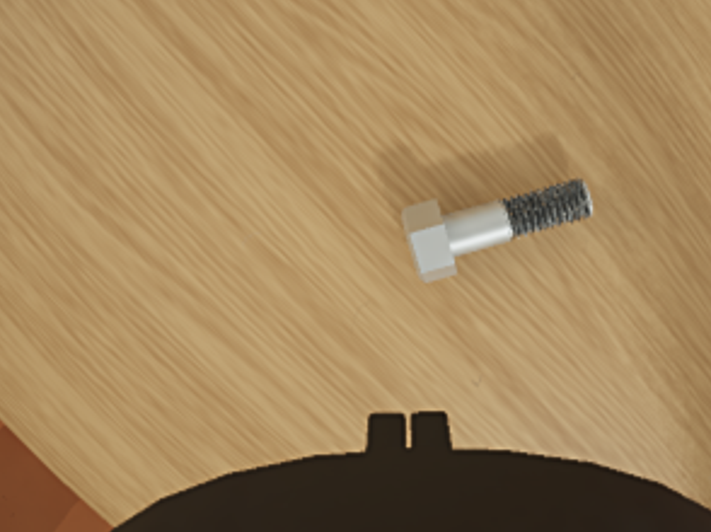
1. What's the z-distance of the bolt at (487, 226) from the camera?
Around 20.4 cm
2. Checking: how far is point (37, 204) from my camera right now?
Around 23.6 cm
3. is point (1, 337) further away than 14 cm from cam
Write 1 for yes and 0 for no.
1
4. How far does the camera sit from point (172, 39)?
Around 21.6 cm
